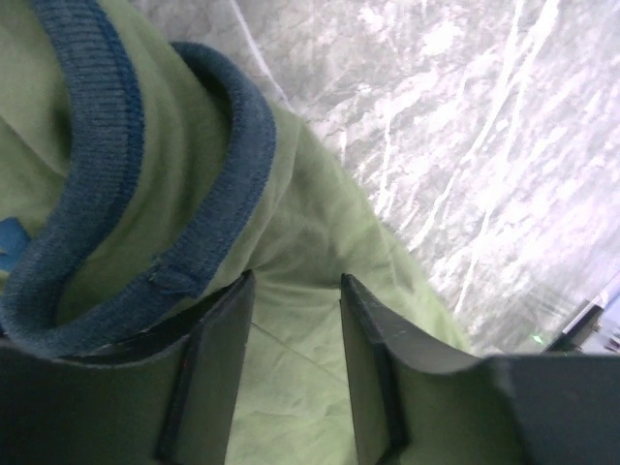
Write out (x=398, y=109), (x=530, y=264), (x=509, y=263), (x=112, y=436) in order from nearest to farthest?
(x=112, y=436), (x=398, y=109), (x=509, y=263), (x=530, y=264)

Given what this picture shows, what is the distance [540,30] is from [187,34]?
0.583ft

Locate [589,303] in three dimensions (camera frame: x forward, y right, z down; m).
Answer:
(0.522, 0.391, 0.096)

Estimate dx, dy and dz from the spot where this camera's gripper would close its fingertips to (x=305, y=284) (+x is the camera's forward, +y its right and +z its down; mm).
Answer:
(6, 5, 2)

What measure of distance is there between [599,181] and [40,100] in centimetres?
39.8

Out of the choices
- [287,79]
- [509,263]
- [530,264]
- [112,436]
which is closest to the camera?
[112,436]

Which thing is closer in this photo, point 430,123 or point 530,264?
point 430,123

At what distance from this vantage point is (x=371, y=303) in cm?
11.0

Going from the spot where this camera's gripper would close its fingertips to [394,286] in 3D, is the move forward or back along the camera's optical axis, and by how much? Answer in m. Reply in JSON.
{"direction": "forward", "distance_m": 0.040}

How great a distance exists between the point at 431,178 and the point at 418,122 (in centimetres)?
3.4

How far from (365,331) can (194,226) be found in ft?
0.166

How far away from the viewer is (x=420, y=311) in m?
0.221

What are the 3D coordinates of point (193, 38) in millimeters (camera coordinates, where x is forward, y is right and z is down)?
(104, -32, -54)

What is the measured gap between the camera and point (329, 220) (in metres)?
0.149

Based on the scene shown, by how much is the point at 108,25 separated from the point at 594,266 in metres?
0.538

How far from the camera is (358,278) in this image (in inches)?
6.71

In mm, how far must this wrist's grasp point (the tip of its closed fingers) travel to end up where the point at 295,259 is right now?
9

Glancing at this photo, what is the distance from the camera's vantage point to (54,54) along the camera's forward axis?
0.268ft

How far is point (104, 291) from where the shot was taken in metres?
0.106

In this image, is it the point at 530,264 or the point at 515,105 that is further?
the point at 530,264

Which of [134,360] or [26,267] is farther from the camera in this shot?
[26,267]

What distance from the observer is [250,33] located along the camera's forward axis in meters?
0.111

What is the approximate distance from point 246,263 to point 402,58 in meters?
0.099

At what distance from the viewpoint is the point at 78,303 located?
0.343ft

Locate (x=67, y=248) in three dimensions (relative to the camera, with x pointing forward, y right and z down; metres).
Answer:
(0.094, -0.061, 0.003)

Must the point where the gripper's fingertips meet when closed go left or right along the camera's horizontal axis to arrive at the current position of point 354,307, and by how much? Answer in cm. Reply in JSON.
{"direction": "right", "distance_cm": 2.0}

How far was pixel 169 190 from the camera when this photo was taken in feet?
0.339
